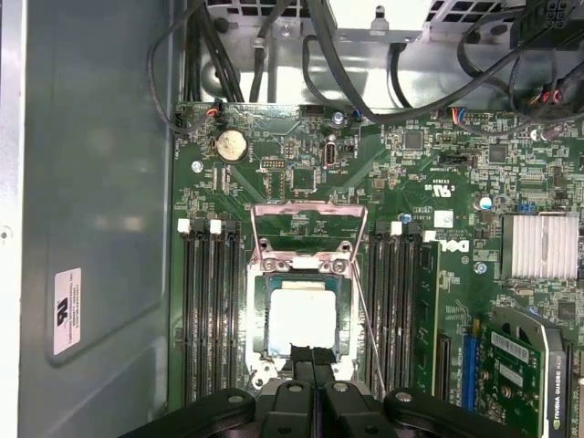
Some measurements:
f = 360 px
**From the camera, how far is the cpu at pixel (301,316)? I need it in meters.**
Approx. 0.239 meters.

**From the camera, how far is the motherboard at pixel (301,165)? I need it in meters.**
Approx. 0.247 meters.

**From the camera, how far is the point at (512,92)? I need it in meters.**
Approx. 0.238 meters.

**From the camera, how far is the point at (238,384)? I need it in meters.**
Approx. 0.248 meters.

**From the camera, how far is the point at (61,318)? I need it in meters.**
Approx. 0.135 meters.

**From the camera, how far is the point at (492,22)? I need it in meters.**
Approx. 0.251 meters.

